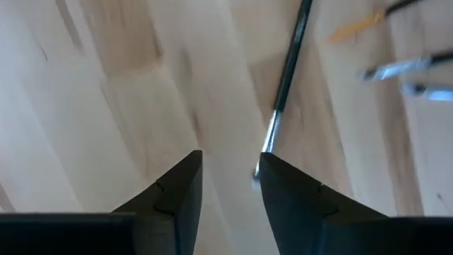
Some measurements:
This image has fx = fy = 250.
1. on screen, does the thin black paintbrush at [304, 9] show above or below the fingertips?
Above
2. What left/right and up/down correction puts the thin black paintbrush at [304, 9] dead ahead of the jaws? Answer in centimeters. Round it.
Right by 4 cm, up by 7 cm
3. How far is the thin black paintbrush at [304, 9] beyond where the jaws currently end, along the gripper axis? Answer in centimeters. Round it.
Roughly 6 cm
